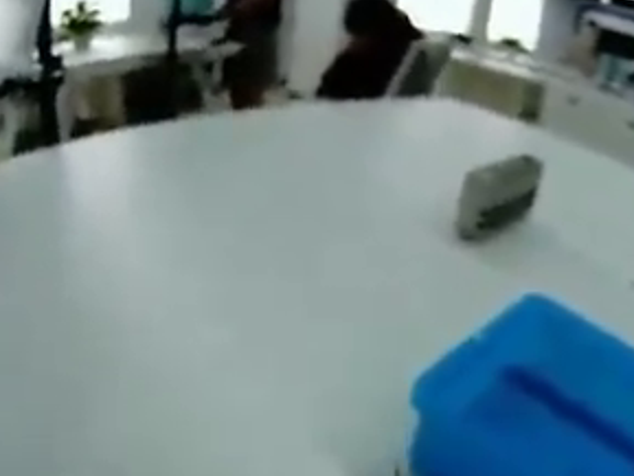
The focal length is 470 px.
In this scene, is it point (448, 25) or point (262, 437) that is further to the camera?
point (448, 25)

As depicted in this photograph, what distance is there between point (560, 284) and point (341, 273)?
194 mm

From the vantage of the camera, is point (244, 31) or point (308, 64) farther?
point (308, 64)

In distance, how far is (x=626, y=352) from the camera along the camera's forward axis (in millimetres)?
209

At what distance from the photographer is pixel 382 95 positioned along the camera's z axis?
1685mm

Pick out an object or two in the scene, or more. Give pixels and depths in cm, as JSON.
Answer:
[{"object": "container", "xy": [591, 450], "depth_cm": 20.6}]

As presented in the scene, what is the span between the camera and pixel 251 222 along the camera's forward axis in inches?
16.74

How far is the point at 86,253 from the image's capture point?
0.363m

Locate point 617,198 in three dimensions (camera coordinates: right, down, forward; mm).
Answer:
(449, -71, 598)

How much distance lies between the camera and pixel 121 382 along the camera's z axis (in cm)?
24.2

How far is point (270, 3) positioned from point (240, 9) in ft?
0.656

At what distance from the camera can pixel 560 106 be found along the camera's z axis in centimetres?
230.4

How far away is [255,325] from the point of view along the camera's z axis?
29.6 cm

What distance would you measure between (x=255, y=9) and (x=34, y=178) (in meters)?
2.059

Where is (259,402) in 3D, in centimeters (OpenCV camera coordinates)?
(-3.2, 8.7, 23.8)

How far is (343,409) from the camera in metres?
0.238

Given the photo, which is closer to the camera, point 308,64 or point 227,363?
point 227,363

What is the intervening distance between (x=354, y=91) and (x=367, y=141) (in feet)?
3.720
